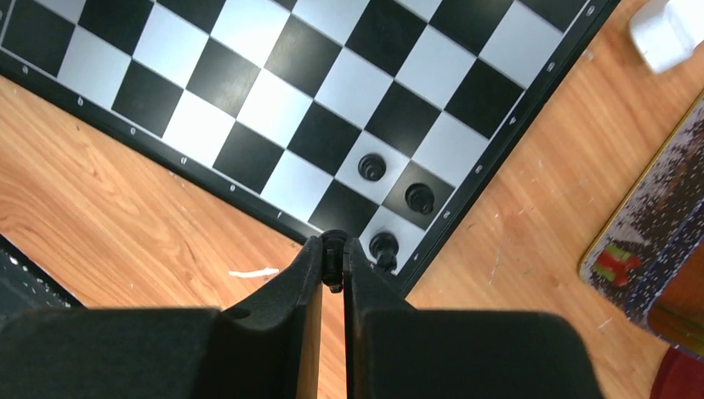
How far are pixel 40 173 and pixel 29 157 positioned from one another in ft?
0.04

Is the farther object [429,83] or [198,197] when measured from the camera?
[198,197]

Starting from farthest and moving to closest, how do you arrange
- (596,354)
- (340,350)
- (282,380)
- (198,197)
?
1. (340,350)
2. (198,197)
3. (282,380)
4. (596,354)

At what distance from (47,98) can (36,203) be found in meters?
0.08

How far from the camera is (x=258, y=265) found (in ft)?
0.80

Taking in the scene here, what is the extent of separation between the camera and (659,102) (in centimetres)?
21.3

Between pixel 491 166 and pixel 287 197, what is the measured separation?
118mm

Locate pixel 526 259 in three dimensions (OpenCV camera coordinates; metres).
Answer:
(0.115, 0.039, 0.240)

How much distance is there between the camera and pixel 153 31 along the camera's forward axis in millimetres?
190

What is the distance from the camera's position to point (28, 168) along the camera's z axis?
0.746 feet

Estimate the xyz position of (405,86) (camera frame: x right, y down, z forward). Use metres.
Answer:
(0.029, -0.061, 0.196)

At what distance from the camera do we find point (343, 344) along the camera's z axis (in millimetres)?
258

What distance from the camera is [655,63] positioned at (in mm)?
184

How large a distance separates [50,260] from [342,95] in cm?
22.6

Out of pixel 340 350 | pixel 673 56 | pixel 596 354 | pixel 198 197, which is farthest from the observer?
pixel 340 350

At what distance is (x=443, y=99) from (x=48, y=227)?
0.26 meters

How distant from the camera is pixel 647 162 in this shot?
0.22 m

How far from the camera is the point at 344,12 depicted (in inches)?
7.34

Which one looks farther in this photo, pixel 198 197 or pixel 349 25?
pixel 198 197

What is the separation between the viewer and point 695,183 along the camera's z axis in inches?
7.45

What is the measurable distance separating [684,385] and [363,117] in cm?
28.3

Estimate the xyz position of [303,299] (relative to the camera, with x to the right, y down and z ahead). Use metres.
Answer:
(-0.011, 0.024, 0.086)
